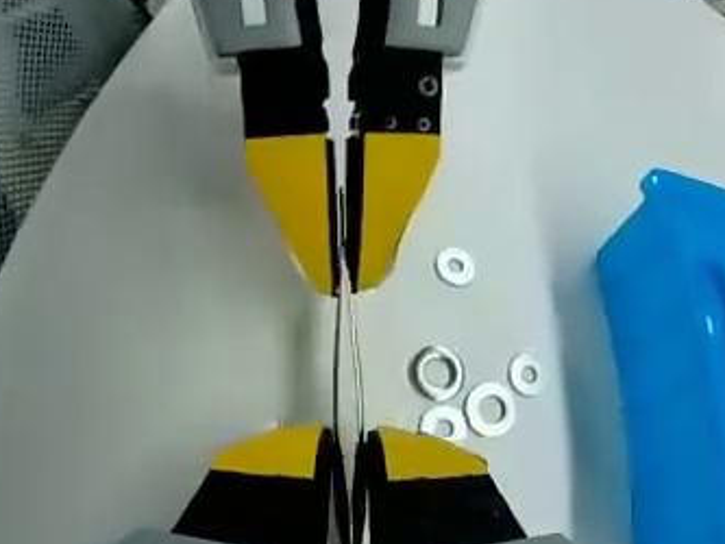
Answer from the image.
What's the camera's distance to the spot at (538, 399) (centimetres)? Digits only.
15.6

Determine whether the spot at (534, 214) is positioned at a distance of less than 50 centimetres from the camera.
Yes.

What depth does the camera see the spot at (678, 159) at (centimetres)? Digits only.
25.8

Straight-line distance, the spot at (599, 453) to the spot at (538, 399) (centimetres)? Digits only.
3.5

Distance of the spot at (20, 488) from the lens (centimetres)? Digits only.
10.3

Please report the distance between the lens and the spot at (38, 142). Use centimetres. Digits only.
18.1

